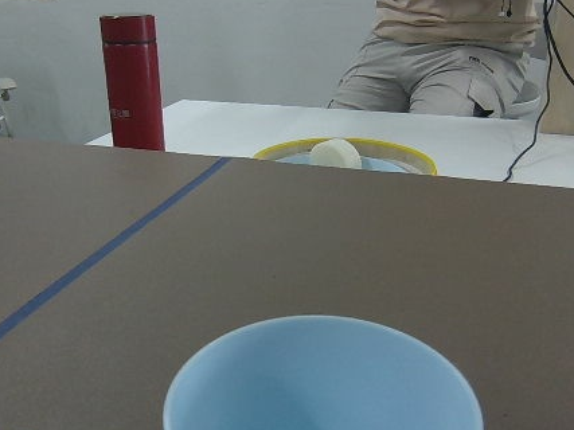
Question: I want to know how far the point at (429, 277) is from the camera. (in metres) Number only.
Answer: 0.392

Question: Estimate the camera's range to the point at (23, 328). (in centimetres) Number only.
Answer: 34.1

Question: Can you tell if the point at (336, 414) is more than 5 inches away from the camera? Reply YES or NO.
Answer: YES

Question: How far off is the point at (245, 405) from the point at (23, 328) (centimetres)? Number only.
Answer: 20.8

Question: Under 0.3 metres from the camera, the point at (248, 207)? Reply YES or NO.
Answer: NO

